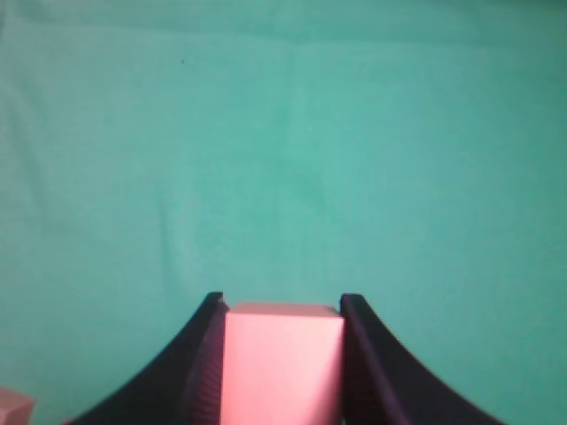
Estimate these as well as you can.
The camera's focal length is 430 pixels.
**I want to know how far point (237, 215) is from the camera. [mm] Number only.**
316

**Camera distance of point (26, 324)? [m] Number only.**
0.32

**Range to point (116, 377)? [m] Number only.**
0.31

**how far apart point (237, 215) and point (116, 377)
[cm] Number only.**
14

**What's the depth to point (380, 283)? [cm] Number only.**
30

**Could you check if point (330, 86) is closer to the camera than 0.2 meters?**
no

